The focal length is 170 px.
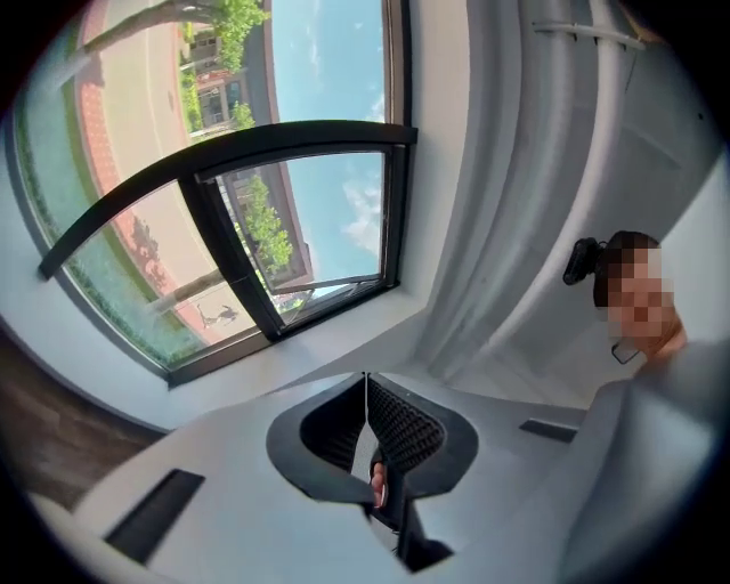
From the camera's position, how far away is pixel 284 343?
0.893 metres

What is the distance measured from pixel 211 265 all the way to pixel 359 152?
76.1cm

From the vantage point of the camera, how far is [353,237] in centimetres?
92.8

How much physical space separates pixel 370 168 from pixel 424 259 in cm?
53.2

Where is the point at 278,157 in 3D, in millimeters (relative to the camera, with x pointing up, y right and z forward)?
(435, -277, 453)

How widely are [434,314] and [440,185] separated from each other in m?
0.968

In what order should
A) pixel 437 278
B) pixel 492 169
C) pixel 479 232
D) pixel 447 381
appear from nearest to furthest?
pixel 492 169, pixel 479 232, pixel 437 278, pixel 447 381

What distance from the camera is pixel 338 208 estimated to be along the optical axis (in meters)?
0.774

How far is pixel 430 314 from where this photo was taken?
126.3 centimetres

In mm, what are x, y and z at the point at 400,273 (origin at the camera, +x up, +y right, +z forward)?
(110, 251, 1121)

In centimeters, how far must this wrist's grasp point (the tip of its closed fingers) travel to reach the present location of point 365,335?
84.3

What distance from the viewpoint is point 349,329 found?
964mm

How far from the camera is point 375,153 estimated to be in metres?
0.649

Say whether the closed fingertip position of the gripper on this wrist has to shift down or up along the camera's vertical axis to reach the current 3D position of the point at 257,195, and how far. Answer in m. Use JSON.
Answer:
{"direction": "up", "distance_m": 0.412}

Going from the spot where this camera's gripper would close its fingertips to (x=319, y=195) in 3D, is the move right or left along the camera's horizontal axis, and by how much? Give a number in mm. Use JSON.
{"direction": "left", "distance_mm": 196}

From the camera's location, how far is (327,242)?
868mm

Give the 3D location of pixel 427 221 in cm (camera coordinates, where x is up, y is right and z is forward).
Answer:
(32.5, 30.6, 76.4)

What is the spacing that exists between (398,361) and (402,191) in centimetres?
142.0

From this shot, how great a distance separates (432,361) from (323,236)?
1.485 m

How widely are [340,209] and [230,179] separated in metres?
0.482

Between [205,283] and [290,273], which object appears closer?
[205,283]

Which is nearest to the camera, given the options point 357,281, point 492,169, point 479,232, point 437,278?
point 492,169

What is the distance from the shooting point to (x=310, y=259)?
0.881 meters

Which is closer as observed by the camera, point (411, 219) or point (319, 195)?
point (319, 195)

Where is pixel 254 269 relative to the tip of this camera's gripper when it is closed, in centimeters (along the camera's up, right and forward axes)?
(14.3, -48.9, 58.4)

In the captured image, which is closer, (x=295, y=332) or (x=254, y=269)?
(x=254, y=269)

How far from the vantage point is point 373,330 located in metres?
0.954
